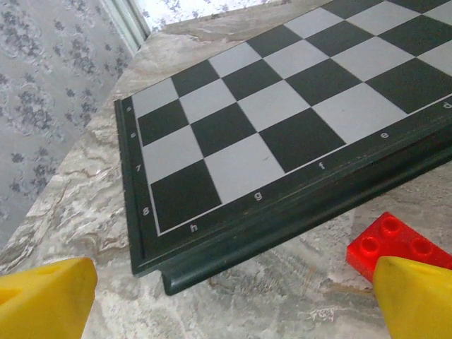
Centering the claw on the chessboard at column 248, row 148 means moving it 1.0 centimeters to the right and 0.7 centimeters up.
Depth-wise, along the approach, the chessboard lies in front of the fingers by 9.8 centimeters.
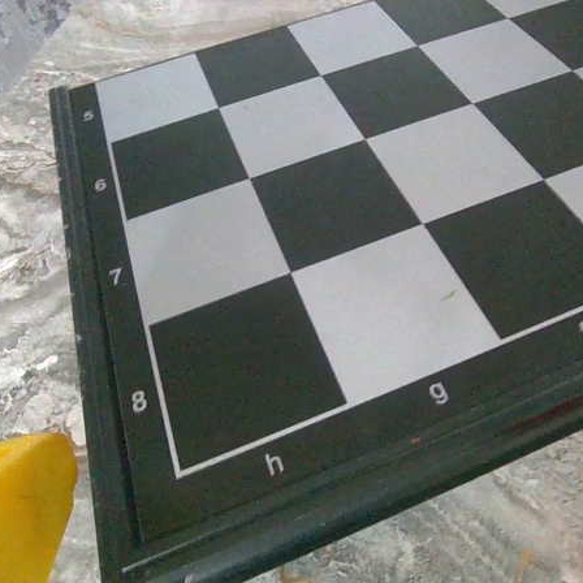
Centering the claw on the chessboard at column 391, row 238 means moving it 1.7 centimeters to the right and 1.9 centimeters up.
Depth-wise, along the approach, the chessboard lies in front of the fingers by 6.4 centimeters.
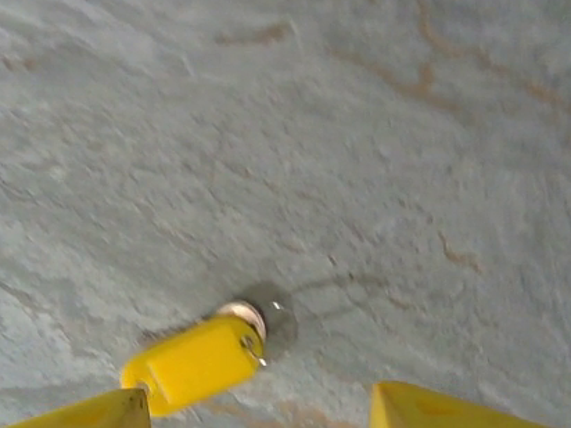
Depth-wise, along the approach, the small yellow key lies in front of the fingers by 6.1 centimeters.
